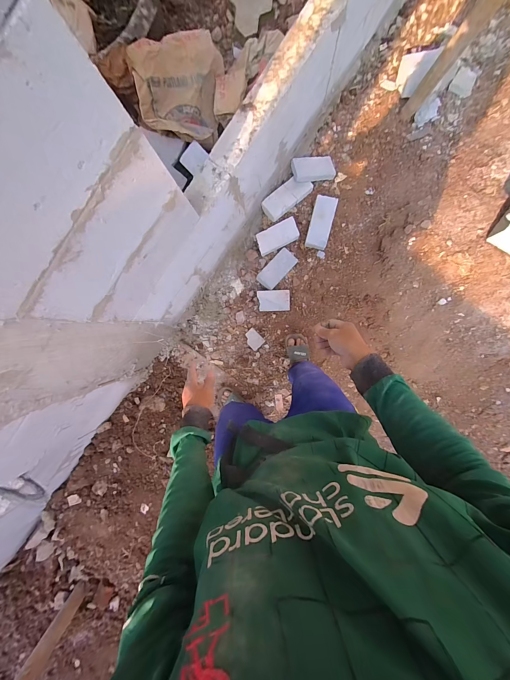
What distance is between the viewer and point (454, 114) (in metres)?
1.128

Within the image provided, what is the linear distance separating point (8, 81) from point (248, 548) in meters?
0.572

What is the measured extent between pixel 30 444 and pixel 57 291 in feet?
2.071

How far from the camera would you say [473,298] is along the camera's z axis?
106.2 centimetres

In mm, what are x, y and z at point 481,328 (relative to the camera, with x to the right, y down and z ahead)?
(934, -47, 1076)

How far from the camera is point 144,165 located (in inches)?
21.37

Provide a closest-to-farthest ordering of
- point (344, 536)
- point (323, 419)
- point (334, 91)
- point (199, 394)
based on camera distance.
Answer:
1. point (344, 536)
2. point (323, 419)
3. point (199, 394)
4. point (334, 91)

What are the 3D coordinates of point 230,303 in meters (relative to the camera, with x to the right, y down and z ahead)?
(-0.129, -0.194, 1.397)

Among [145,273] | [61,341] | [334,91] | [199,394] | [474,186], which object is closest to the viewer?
[199,394]

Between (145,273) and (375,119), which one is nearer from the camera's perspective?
(145,273)

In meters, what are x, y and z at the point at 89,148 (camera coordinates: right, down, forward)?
(-0.271, -0.313, 0.427)

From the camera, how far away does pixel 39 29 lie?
30.1 centimetres

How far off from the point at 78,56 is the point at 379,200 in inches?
48.91

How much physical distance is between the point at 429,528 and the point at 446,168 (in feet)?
4.647

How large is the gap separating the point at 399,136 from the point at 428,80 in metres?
0.207

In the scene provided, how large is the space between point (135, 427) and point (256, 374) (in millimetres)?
684

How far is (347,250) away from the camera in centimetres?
128.7

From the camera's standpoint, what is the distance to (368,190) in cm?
125.1

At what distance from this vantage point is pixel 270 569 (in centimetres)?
20.7

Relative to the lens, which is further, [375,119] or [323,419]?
[375,119]

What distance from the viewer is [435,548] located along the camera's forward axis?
0.618 feet

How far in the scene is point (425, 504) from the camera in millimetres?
221
